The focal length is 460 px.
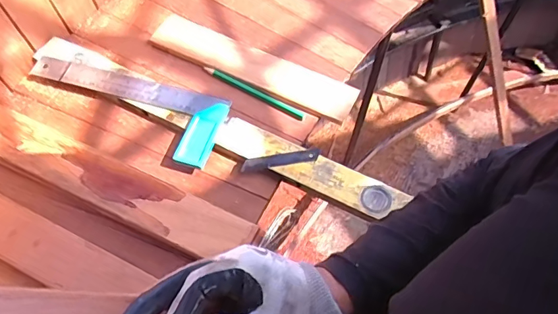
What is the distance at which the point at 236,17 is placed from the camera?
751 mm

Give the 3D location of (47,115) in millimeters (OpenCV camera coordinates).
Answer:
(-332, -59, 655)

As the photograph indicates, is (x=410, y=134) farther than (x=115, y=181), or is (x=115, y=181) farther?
(x=410, y=134)

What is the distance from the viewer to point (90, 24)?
2.459 ft

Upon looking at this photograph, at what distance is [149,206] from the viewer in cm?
55.5

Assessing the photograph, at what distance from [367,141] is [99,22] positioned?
108.5cm

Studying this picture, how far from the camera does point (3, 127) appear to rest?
0.615m

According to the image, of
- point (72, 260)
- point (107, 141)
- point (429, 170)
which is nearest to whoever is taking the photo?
point (72, 260)

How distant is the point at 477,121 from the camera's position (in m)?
1.716

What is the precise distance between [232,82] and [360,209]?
0.268 metres

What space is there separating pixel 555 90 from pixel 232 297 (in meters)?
1.912

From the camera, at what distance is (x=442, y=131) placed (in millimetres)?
1667

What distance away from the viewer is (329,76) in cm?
68.3

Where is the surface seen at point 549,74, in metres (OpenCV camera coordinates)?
(1.032, -0.313, 1.738)

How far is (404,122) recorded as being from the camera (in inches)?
66.59

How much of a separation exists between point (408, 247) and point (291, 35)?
1.461ft

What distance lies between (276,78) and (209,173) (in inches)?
6.77

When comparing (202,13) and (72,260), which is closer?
(72,260)

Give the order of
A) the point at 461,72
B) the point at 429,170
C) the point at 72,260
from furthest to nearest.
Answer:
1. the point at 461,72
2. the point at 429,170
3. the point at 72,260

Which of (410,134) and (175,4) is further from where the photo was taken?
(410,134)

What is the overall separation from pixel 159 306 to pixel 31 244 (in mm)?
288

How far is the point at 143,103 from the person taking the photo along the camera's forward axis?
0.641 metres

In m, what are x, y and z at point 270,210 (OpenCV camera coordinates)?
(-0.028, 0.175, 1.486)
